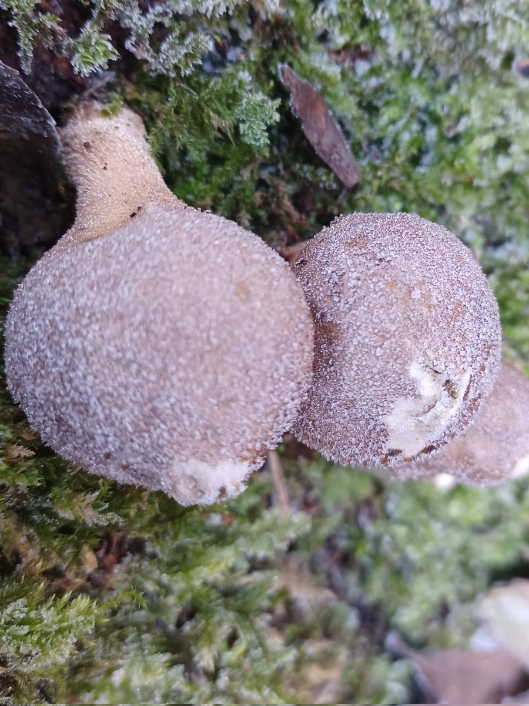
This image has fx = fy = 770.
I want to know how far the thin stick located at 278,480 is from the dry brown leaf located at 320,127.
A. 9.6 centimetres
B. 6.6 centimetres
C. 4.5 centimetres

C. 4.5 centimetres

Give me the depth of the thin stick.
A. 10.1 centimetres
B. 5.1 centimetres
C. 1.3 centimetres
D. 2.6 centimetres

A. 10.1 centimetres

